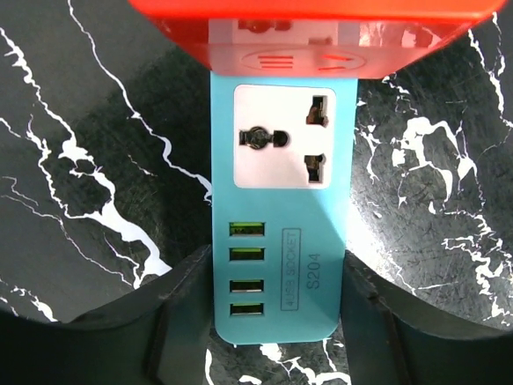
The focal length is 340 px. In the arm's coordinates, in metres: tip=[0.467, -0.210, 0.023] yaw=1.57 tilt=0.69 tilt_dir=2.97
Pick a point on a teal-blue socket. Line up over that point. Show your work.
Teal-blue socket: at (282, 220)
Spot straight below the gripper: (278, 258)
Offset right in the picture ≈ -0.002 m
Offset up in the picture ≈ 0.021 m
Picture right, in the arm's axes = (cos(yaw), sin(yaw)) = (cos(1.57), sin(1.57)) = (0.001, 1.000)
Picture up, in the arm's axes = (-sin(yaw), cos(yaw)) = (-1.000, 0.001)
Move = offset right × picture right + offset up × picture up = -0.002 × (0.001, 1.000) + 0.021 × (-1.000, 0.001) = (-0.021, -0.002) m
New position = tip + move = (0.467, -0.210) + (-0.021, -0.002) = (0.446, -0.212) m
Length of the move = √((-0.021)² + (-0.002)²) = 0.021 m
Lined up before the move (within 0.02 m)? 0.021 ≥ 0.02, so no
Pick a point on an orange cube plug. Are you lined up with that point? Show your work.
Orange cube plug: at (308, 35)
Spot straight below the gripper: (278, 258)
Offset right in the picture ≈ -0.006 m (as if seen from straight overhead; perspective puts the point's pixel right of the landing spot)
Offset up in the picture ≈ 0.067 m
Picture right, in the arm's axes = (cos(yaw), sin(yaw)) = (cos(1.57), sin(1.57)) = (0.001, 1.000)
Picture up, in the arm's axes = (-sin(yaw), cos(yaw)) = (-1.000, 0.001)
Move = offset right × picture right + offset up × picture up = -0.006 × (0.001, 1.000) + 0.067 × (-1.000, 0.001) = (-0.067, -0.006) m
New position = tip + move = (0.467, -0.210) + (-0.067, -0.006) = (0.400, -0.216) m
Length of the move = √((-0.067)² + (-0.006)²) = 0.067 m
Lined up (within 0.02 m)? 0.067 ≥ 0.02, so no
